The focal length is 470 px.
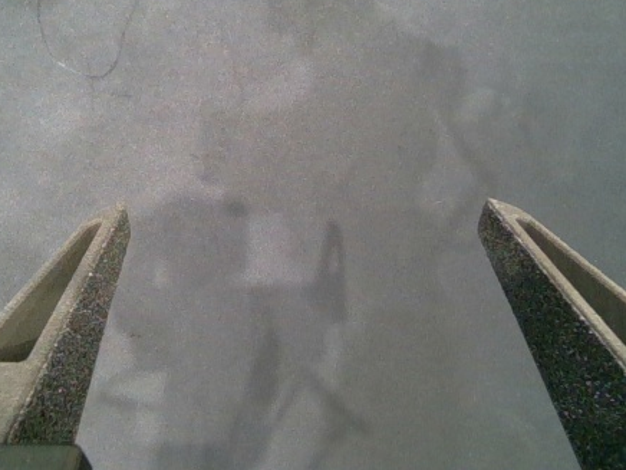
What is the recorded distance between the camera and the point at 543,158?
30.1 centimetres

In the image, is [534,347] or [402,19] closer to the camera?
[534,347]

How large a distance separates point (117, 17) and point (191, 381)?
0.202 m

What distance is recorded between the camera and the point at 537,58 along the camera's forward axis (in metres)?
0.293

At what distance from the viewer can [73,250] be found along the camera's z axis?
0.099m

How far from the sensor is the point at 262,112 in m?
0.257

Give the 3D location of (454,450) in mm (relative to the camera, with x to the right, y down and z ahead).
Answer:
(89, 137, 304)

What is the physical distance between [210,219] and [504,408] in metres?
0.222

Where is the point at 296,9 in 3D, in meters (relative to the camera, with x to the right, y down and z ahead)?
(-0.010, -0.124, 0.256)

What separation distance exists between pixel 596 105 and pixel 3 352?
33.9 centimetres

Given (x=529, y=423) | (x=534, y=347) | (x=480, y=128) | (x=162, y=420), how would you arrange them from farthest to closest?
(x=529, y=423), (x=480, y=128), (x=162, y=420), (x=534, y=347)

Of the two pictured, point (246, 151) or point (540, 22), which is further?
point (540, 22)

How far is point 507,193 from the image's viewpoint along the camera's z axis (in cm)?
29.8

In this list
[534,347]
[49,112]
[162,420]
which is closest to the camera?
[534,347]

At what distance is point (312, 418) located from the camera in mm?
281

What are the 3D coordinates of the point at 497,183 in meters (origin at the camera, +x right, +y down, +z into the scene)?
(0.111, -0.031, 0.295)

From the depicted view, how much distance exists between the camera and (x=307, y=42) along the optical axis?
10.20 inches

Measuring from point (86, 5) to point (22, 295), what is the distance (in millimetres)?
204

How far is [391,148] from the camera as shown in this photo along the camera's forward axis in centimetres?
27.7

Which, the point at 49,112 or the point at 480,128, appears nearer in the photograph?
the point at 49,112

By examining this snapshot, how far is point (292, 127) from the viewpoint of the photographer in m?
0.262

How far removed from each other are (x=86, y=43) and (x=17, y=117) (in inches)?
2.06

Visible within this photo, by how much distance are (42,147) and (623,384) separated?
25.4 cm
